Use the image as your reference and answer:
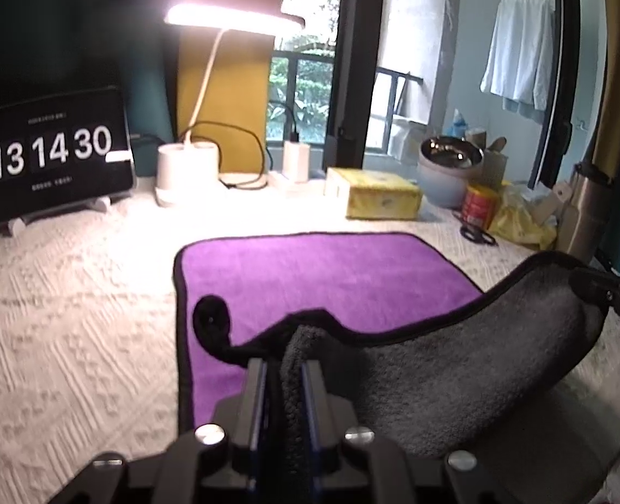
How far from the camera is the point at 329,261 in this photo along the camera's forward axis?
0.34 metres

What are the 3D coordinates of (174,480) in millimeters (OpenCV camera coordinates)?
(-28, 48, 54)

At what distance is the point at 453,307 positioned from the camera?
293mm

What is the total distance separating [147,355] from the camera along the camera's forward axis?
0.20m

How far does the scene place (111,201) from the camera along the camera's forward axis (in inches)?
16.72

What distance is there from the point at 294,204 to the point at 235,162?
128 millimetres

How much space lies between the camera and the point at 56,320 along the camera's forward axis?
8.08 inches

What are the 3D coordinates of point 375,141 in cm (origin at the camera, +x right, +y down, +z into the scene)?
(51.6, -86.3, 246.7)

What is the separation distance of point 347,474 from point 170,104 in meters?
0.53

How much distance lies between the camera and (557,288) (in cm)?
20.4

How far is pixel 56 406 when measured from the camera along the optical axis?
0.14m

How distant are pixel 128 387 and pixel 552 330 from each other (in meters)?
0.28

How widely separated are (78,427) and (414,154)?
98.50 inches

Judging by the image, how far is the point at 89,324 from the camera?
0.21m

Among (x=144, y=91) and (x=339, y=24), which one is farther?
(x=339, y=24)

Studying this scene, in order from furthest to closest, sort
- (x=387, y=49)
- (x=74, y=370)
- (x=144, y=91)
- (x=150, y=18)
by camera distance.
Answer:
(x=387, y=49) > (x=144, y=91) > (x=150, y=18) > (x=74, y=370)

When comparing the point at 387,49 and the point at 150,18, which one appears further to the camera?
the point at 387,49

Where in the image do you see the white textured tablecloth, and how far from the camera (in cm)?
(28,329), 18.7 cm
